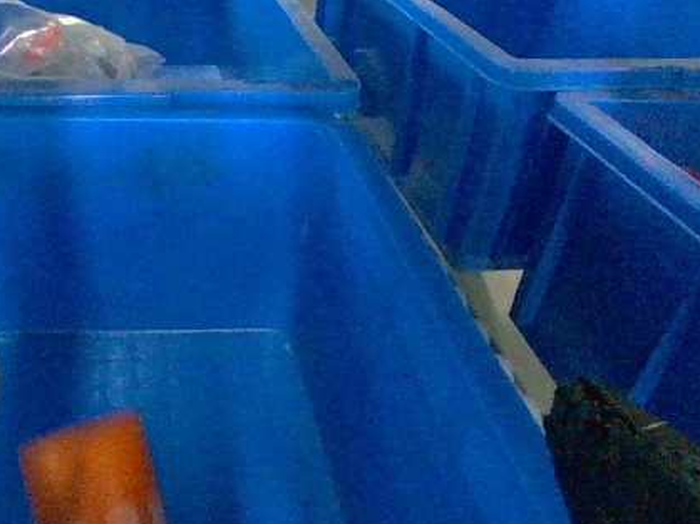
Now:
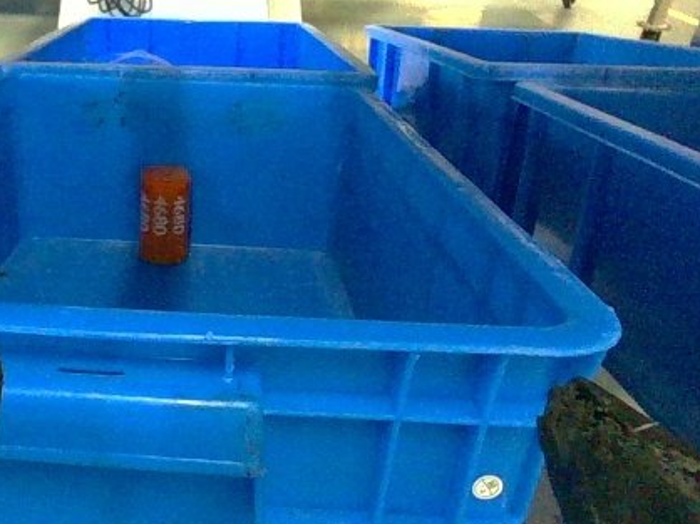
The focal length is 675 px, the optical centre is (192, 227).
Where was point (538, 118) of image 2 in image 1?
[589, 161]
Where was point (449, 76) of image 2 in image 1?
[450, 61]
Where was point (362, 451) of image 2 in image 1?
out of view
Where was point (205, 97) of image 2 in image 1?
[99, 142]
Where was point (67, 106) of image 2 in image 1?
out of view
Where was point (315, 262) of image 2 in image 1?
[269, 354]
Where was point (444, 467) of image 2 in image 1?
out of view
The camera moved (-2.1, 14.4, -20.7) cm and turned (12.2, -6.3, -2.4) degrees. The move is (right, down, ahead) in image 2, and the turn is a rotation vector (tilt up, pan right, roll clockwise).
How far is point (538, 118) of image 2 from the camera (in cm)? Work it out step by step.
Match in image 1: (589, 161)
Lens distortion: small
Without the rotation = (589, 161) rotated by (-12.2, 6.3, 2.4) degrees = (698, 326)
Parallax in y = 326 − 118 = 208 px
Pixels from centre = 326 − 227 = 99 px
Depth = (focal length × move down − pixels from centre × move ahead) ÷ parallax = (675 × 14.4 − 99 × (-20.7)) ÷ 208 = (9720 − (-2049.3)) ÷ 208 = 11769.3 ÷ 208 = 56.6 cm
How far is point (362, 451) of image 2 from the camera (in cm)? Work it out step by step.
Match in image 1: out of view, so can't triangulate
Depth ≈ 22.2 cm
